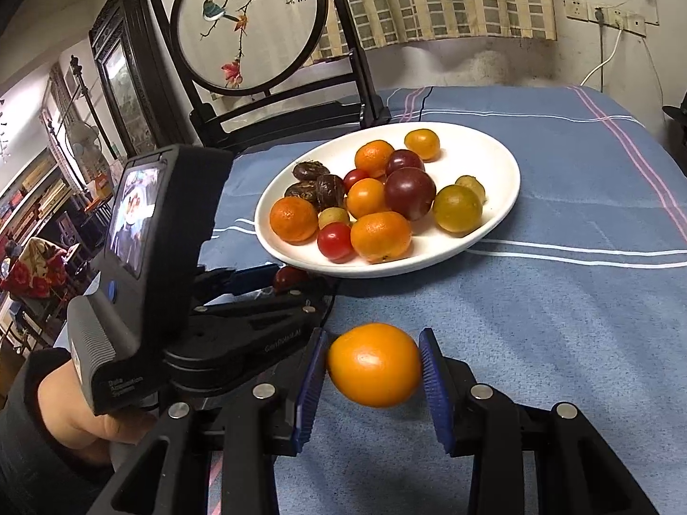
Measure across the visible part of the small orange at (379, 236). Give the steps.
True span ≈ 4.3 cm
Edge pixels: (351, 242), (412, 231)
Apparent span = √((412 − 351)² + (242 − 231)²) = 62 px
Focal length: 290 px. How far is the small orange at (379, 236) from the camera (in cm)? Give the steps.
Depth = focal length × true span ÷ apparent span = 290 × 4.3 ÷ 62 = 20.1 cm
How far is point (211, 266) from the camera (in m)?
0.28
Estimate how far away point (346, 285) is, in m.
0.22
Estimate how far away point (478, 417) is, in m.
0.07
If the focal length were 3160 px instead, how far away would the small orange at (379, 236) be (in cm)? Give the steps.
Depth = focal length × true span ÷ apparent span = 3160 × 4.3 ÷ 62 = 219.2 cm
